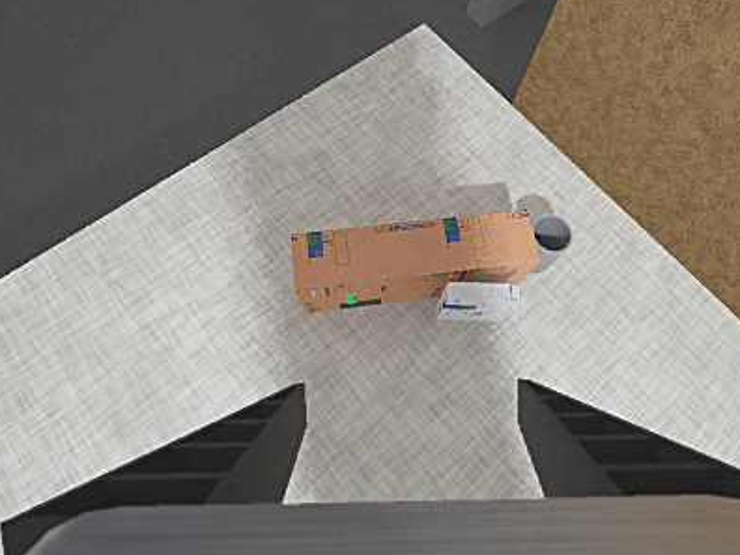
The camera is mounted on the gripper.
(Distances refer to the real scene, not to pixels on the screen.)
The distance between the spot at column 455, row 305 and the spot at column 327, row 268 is 101 millimeters.
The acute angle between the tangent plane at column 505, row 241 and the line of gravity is 90 deg.
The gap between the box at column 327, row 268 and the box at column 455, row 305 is 6 millimeters.
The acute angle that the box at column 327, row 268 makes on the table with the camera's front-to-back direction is 81 deg.
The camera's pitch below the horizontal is 72 deg.
